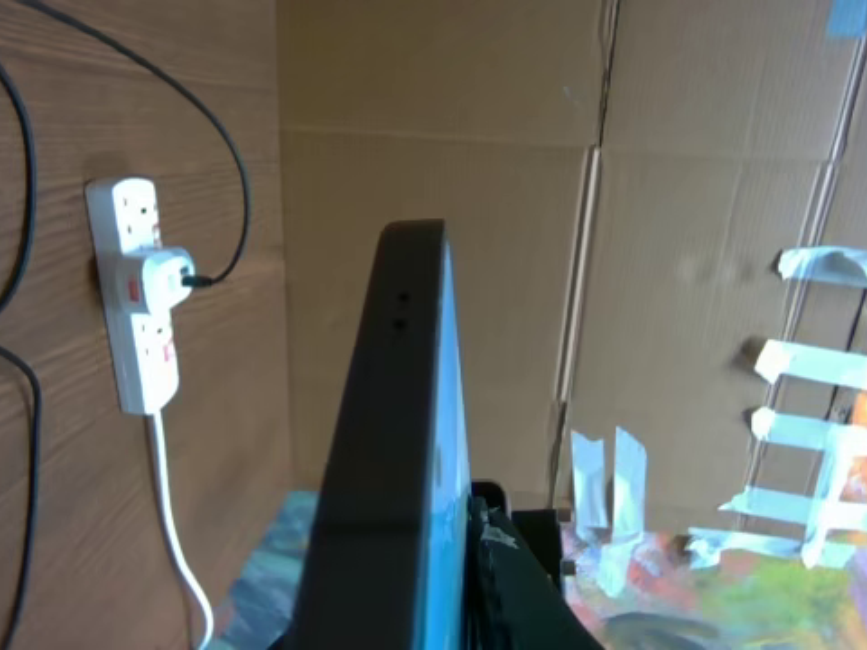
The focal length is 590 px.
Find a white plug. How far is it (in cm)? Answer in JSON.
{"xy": [143, 269], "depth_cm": 45.9}
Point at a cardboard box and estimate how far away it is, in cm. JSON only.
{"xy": [642, 141], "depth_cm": 79.8}
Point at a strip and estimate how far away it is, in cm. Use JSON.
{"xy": [833, 264], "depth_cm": 81.8}
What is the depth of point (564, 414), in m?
0.936
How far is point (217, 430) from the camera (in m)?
0.715
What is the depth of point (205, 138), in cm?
63.1
